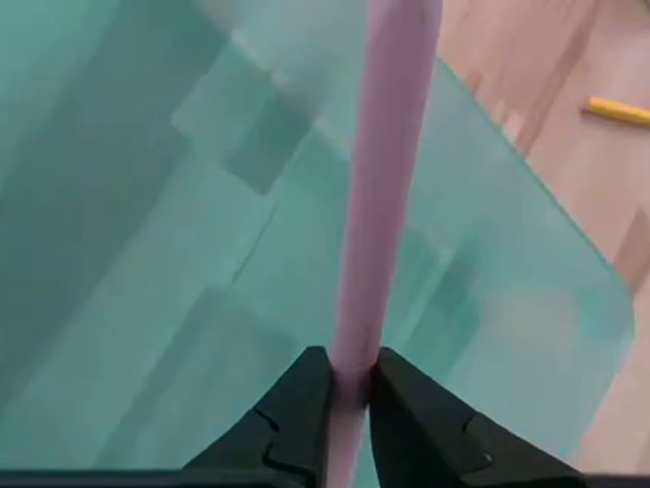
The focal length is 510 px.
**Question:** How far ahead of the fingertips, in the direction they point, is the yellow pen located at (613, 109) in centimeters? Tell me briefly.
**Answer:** About 18.9 cm.

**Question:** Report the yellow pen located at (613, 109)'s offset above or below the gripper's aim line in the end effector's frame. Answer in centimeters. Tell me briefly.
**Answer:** Move 5.2 cm up.

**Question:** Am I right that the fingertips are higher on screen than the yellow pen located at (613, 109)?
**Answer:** No.

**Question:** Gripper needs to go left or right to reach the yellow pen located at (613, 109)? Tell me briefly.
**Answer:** The yellow pen located at (613, 109)? right.

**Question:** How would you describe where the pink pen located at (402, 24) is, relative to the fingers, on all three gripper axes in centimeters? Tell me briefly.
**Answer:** Travel 0.3 cm right, 6.5 cm up and 2.0 cm back.

